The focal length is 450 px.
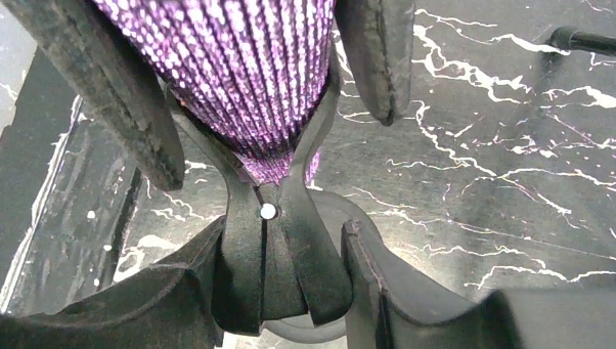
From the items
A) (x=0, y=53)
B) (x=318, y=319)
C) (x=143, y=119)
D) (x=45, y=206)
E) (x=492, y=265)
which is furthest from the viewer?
(x=0, y=53)

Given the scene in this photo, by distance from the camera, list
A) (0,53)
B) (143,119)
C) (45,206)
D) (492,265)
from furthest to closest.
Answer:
1. (0,53)
2. (45,206)
3. (492,265)
4. (143,119)

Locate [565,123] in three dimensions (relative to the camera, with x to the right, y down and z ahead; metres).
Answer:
(0.205, -0.041, 0.351)

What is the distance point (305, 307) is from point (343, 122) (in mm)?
246

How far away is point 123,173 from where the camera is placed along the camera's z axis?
14.00 inches

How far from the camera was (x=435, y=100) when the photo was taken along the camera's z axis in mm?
359

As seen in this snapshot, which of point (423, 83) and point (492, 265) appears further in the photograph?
point (423, 83)

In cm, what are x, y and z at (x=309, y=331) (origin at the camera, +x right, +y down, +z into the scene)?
(0.1, 11.3, 32.0)

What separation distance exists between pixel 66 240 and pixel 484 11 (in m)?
0.39

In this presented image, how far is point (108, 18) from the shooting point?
0.223 ft

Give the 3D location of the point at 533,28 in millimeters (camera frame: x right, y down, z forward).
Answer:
(191, -124, 371)

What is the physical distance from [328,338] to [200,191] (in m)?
0.15

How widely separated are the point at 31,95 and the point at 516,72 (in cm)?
40.6

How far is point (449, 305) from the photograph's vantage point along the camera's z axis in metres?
0.08

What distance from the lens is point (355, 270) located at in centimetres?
11.5

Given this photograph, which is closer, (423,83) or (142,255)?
(142,255)

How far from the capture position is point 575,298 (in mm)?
34

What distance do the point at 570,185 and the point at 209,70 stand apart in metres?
0.34

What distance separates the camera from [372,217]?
339 millimetres

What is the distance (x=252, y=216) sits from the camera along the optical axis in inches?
4.90

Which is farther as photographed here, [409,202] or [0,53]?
[0,53]

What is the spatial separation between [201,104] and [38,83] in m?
0.35

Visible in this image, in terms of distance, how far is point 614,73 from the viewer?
359mm
